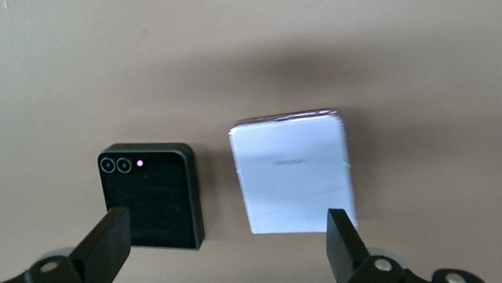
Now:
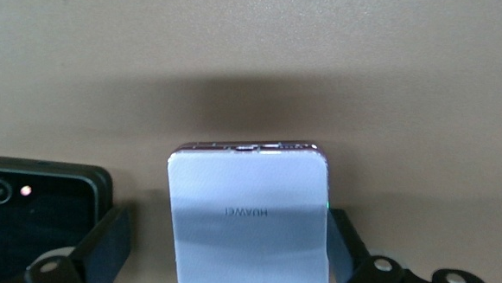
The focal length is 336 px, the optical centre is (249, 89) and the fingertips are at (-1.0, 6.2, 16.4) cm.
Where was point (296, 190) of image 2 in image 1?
[322, 144]
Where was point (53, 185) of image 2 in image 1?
[156, 158]
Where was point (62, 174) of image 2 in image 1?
[160, 150]
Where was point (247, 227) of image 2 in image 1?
[290, 172]
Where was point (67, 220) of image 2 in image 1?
[169, 179]
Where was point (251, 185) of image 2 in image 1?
[290, 143]
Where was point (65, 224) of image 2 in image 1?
[168, 182]
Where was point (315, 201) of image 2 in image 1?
[336, 149]
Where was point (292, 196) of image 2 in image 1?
[319, 148]
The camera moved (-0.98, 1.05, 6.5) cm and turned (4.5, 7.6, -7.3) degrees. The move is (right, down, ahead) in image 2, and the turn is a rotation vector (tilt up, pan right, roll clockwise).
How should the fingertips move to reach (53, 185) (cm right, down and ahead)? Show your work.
Same point in image 1: (156, 158)
Lens distortion: small
Corrected for the turn = (156, 158) rotated by (-4.5, -7.6, 7.3) degrees = (93, 174)
Disparity in x = 93 - 53 = 40 px
Pixels from centre = 93 - 249 = -156 px
Depth = (focal length * move right - pixels from centre * move ahead) / disparity = (336 * (-0.98) - (-156) * 6.5) / 40 = (-329.28 - (-1014)) / 40 = 684.72 / 40 = 17.1 cm
Right of the camera ~ -10.2 cm
Down from the camera ~ 4.9 cm
Offset = (right, down, depth) - fingertips = (-10.2, 4.9, 17.1) - (-1.0, 6.2, 16.4) = (-9.2, -1.3, 0.7) cm
Between the fingers? no
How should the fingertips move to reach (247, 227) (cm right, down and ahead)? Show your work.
Same point in image 1: (290, 172)
Lens distortion: small
Corrected for the turn = (290, 172) rotated by (-4.5, -7.6, 7.3) degrees = (233, 202)
Disparity in y = 202 - 227 = -25 px
Pixels from centre = 202 - 89 = 113 px
Depth = (focal length * move down - pixels from centre * move ahead) / disparity = (336 * 1.05 - 113 * 6.5) / (-25) = (352.8 - 734.5) / (-25) = -381.7 / (-25) = 15.3 cm
Right of the camera = (x - centre x) * depth / focal length = (247 - 249) * 15.3 / 336 = -0.1 cm
Down from the camera = (y - centre y) * depth / focal length = (227 - 89) * 15.3 / 336 = 6.3 cm
Offset = (right, down, depth) - fingertips = (-0.1, 6.3, 15.3) - (-1.0, 6.2, 16.4) = (0.9, 0.1, -1.1) cm
Between the fingers? yes
